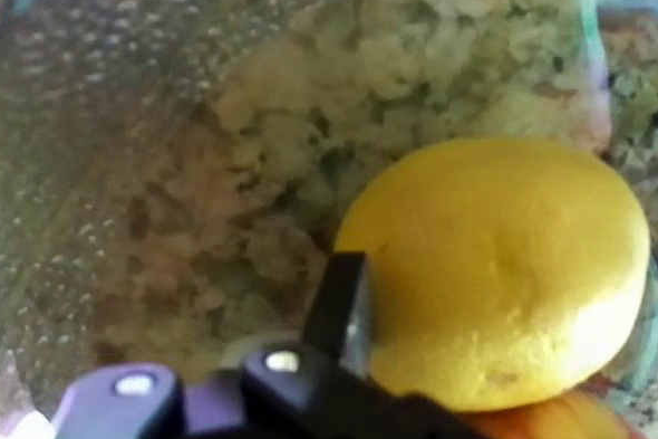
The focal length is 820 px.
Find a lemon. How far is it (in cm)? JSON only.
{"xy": [497, 227], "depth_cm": 15.7}
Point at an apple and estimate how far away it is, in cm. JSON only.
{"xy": [562, 428], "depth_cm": 17.1}
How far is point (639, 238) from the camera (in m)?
0.17
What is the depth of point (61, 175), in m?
0.15
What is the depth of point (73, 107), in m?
0.14
